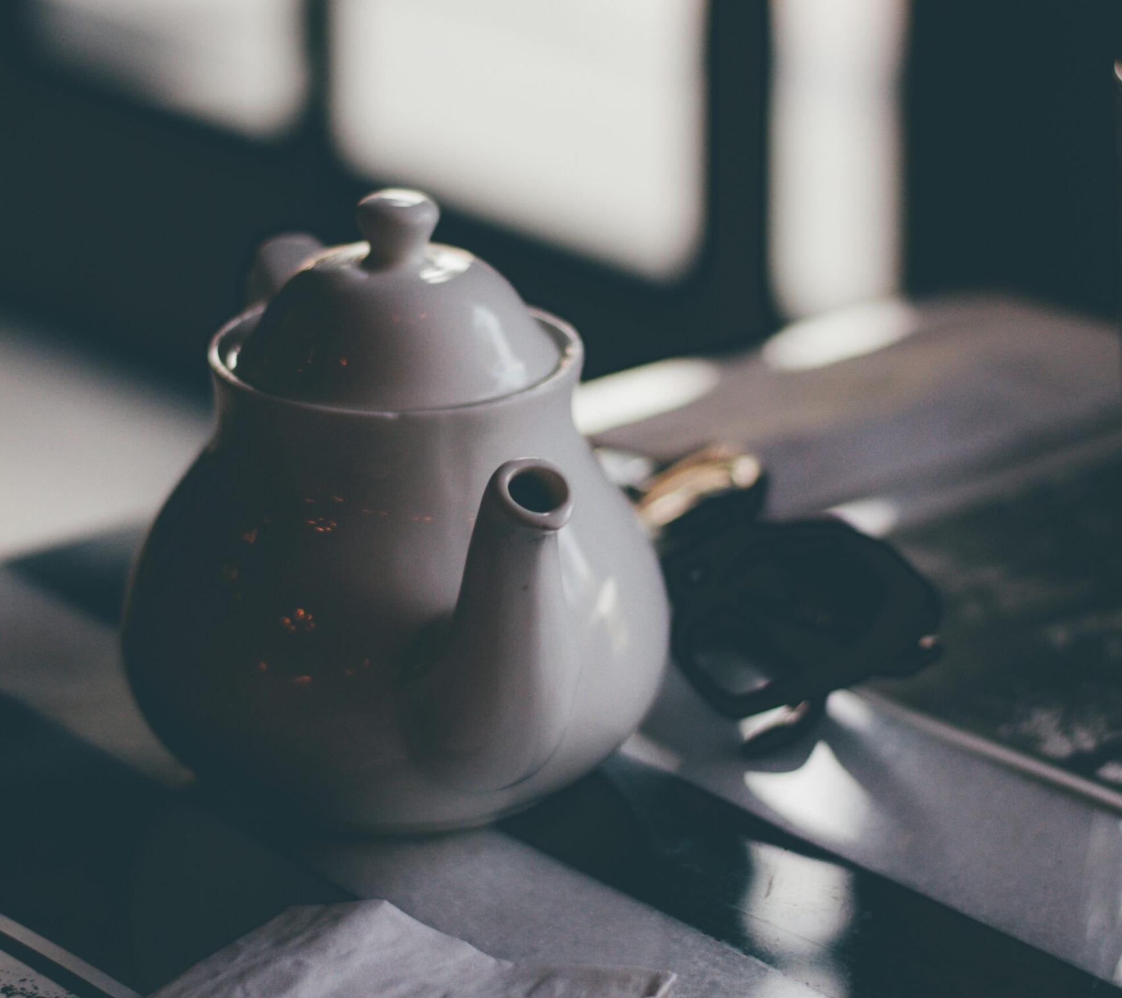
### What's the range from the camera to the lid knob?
46 centimetres

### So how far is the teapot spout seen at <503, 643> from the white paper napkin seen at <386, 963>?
7 centimetres

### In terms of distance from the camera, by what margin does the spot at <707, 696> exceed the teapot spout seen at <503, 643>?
10 centimetres

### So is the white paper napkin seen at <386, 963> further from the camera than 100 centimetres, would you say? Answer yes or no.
no

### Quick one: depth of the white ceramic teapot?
45 centimetres

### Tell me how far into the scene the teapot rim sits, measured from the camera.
47 centimetres

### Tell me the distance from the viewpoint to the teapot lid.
46 centimetres

